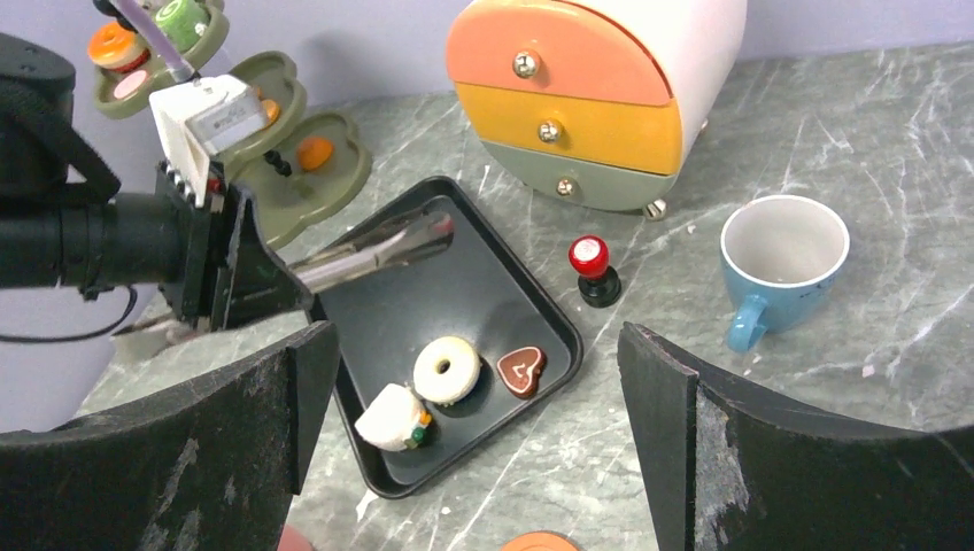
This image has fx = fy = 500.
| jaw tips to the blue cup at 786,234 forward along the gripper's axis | 0.20m |
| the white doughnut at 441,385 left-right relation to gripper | left |
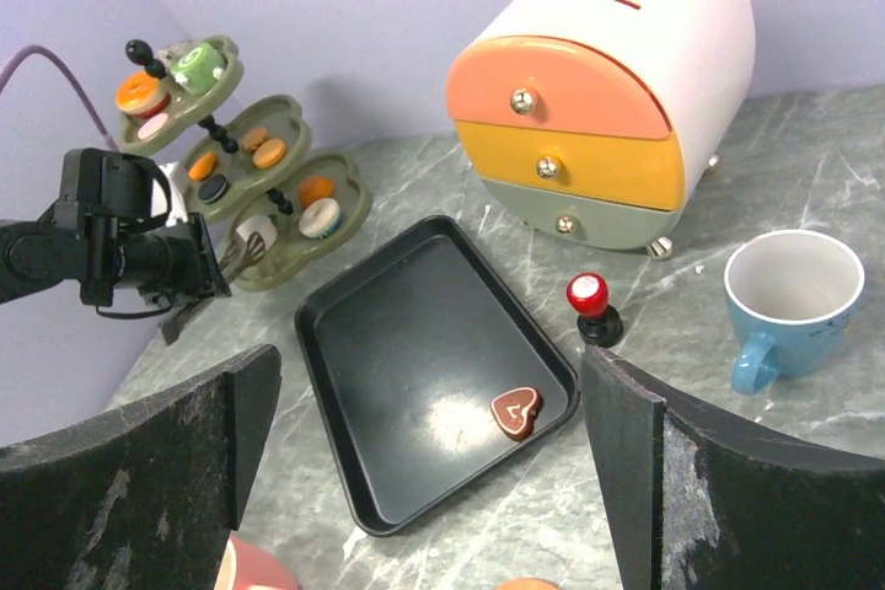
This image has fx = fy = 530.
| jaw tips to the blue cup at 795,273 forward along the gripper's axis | 0.19m |
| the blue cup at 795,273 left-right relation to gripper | right |
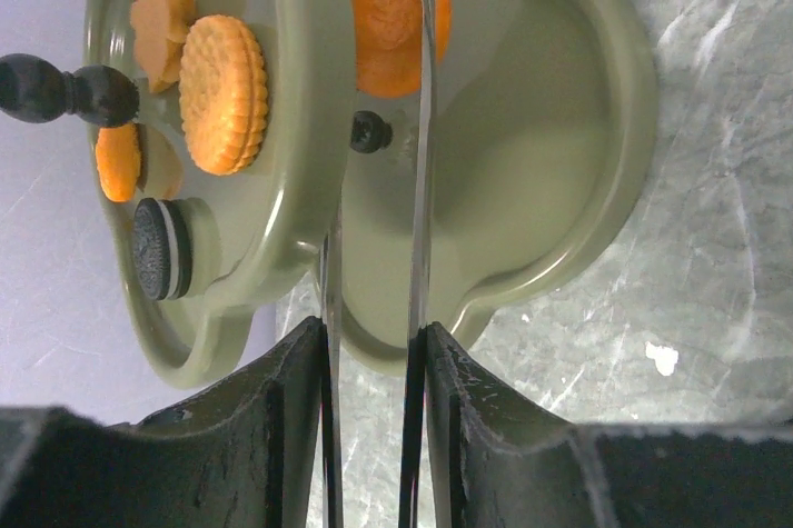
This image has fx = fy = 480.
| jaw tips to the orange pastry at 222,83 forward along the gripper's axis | 0.05m |
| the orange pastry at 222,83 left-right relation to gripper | left |
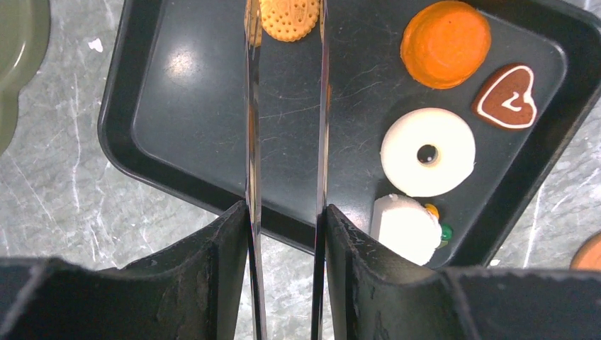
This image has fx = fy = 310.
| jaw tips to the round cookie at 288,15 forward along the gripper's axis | 0.15m |
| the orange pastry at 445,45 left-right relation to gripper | right |
